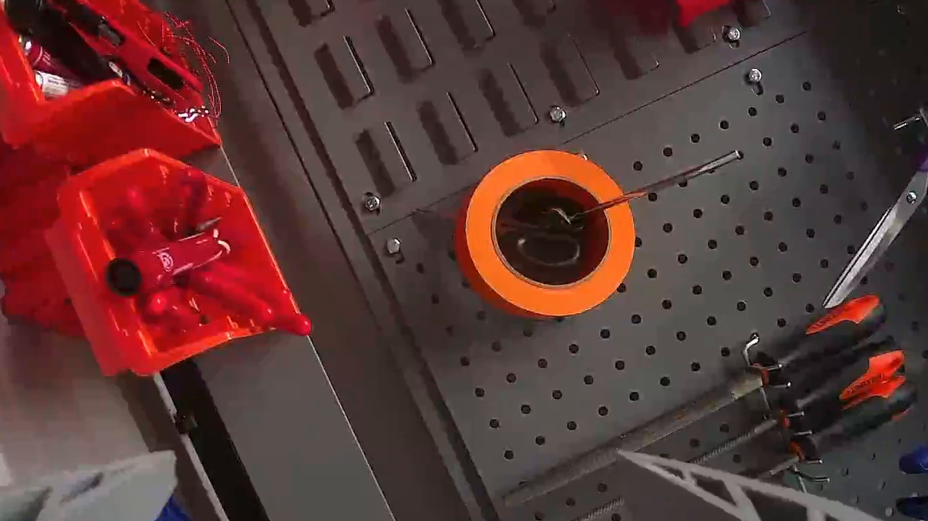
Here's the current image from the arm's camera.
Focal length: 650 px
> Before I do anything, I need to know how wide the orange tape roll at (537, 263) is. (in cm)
Looks like 12.4 centimetres.
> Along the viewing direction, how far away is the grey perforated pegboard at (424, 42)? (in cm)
I'd estimate 48.3 centimetres.
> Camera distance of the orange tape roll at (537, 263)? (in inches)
Its depth is about 17.2 inches.
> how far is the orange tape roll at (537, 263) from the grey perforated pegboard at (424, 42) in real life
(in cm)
~19.0 centimetres
